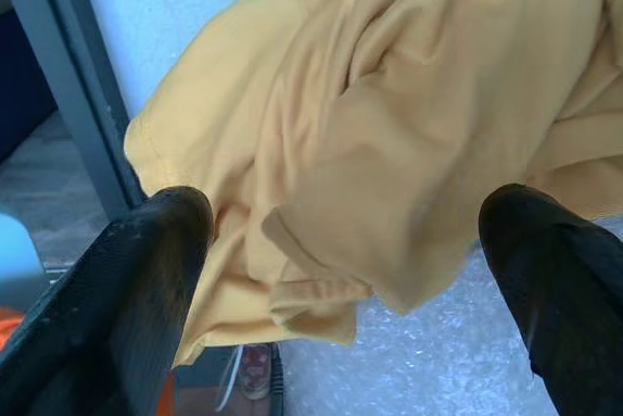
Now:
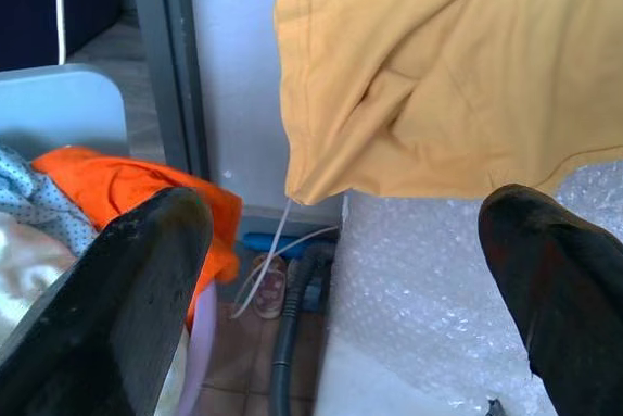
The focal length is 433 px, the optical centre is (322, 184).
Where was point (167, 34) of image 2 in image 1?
[94, 121]
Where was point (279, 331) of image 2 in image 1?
[271, 411]
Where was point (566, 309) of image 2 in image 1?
on the gripper
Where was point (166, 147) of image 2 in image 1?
hidden
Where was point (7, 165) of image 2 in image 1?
out of view
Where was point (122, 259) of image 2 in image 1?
on the gripper
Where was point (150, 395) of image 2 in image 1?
on the gripper
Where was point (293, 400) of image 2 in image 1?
out of view
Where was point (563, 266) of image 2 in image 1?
on the gripper
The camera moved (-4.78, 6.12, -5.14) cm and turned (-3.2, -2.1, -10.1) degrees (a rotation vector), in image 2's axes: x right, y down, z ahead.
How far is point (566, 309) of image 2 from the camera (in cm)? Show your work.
Match in image 1: it moves with the camera, so can't triangulate
Depth ≈ 7.0 cm
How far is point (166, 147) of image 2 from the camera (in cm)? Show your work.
Match in image 1: hidden, so can't triangulate
Depth ≈ 90.6 cm
